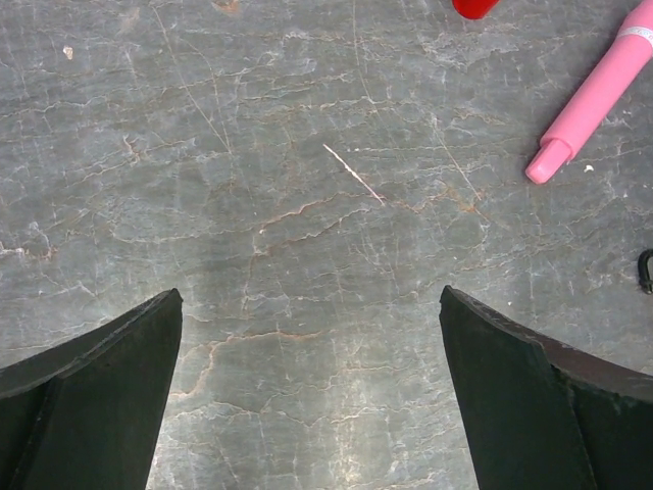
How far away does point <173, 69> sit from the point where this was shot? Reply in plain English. Seen from the camera, point <173, 69> lies at a depth of 13.2 inches.
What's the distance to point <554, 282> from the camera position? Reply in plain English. The camera is separated from point <554, 282> by 15.5 inches.
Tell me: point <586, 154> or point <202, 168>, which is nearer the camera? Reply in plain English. Between point <586, 154> and point <202, 168>, the one closer to the camera is point <202, 168>.
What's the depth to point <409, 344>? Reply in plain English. In camera coordinates, point <409, 344> has a depth of 14.0 inches.
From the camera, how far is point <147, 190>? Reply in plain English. Along the camera's viewing axis, point <147, 190> is 12.6 inches out.
